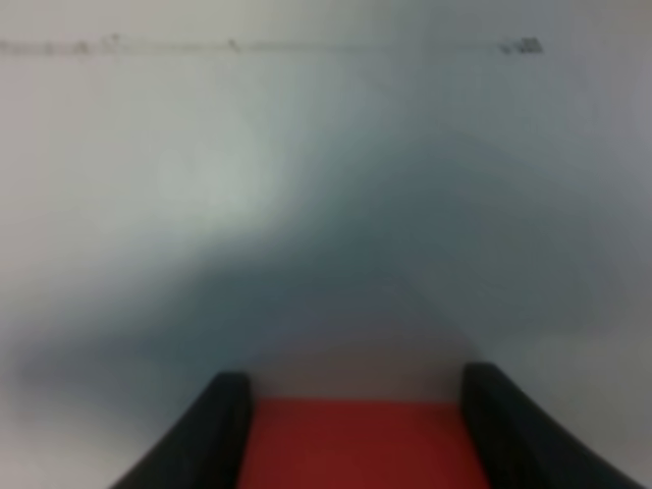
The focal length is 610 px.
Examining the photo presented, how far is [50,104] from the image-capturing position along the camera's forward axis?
11.1cm

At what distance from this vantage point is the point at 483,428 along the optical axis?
10.2cm

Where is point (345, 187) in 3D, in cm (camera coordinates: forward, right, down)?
(11.4, 0.4, -1.1)

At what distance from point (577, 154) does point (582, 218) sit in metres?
0.012

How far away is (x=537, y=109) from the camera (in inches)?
4.35

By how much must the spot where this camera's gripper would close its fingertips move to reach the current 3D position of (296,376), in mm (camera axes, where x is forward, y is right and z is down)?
(4, -10, -5)

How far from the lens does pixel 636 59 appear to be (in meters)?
0.108

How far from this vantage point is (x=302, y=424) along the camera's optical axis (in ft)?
0.388

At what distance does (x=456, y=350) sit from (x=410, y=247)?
2.4 centimetres

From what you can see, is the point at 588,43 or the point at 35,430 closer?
the point at 588,43

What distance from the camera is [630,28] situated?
0.107 meters

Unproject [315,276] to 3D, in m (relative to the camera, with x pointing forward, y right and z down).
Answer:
(0.119, -0.002, 0.006)

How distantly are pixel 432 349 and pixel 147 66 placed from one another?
0.075m

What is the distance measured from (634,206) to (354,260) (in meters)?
0.053

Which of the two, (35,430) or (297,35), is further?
(35,430)

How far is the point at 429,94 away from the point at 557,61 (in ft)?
0.074

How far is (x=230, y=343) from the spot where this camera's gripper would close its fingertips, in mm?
26

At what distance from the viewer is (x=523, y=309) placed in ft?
0.394

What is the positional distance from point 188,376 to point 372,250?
45 mm

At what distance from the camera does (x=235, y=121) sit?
11.1 centimetres

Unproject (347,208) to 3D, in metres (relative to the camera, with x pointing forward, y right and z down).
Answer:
(0.115, 0.005, -0.008)

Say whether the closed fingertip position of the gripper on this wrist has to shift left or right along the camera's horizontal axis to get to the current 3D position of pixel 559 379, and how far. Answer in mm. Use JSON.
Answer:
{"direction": "right", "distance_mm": 43}

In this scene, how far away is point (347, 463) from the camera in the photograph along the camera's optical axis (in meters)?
0.109
